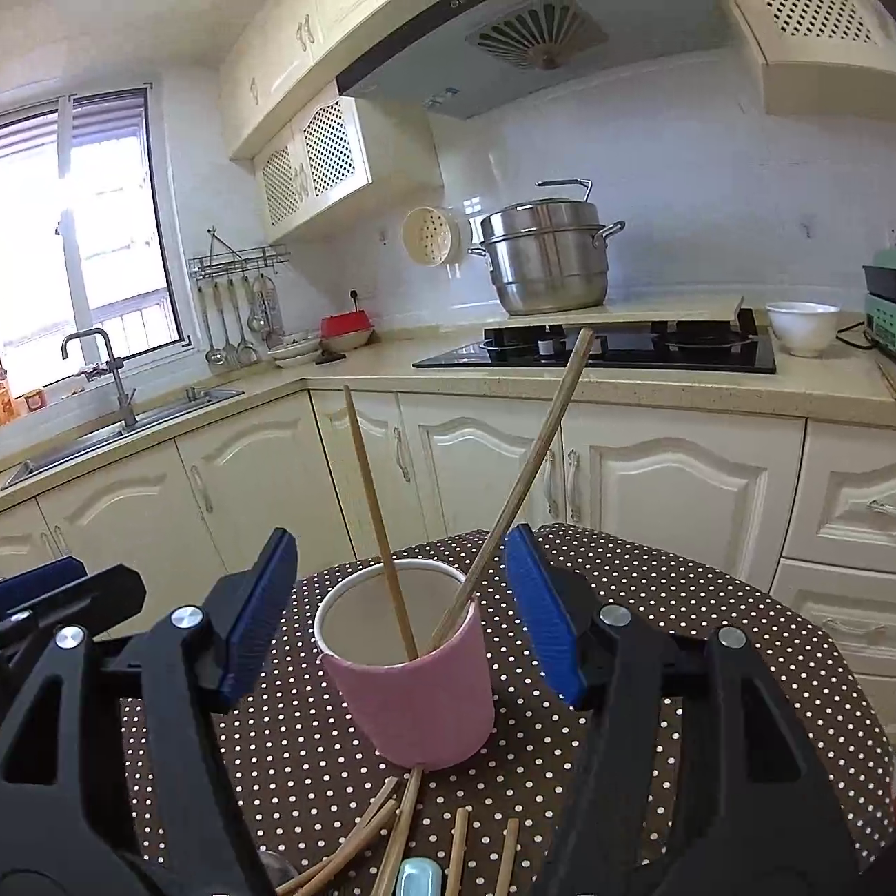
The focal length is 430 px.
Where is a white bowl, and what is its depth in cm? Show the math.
Pixel: (351, 340)
Endpoints: (327, 347), (370, 336)
Apparent span = sqrt((370 - 327)^2 + (347 - 336)^2) = 44 px
Real span: about 18.7 cm
Depth = focal length * real span / apparent span = 430 * 18.7 / 44 = 182.8 cm
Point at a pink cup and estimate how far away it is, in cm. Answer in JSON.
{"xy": [427, 710], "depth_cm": 17.0}
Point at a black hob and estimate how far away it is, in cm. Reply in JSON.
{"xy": [737, 347], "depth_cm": 59.6}
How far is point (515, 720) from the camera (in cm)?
21.3
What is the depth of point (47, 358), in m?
1.195
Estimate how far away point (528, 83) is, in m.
0.845
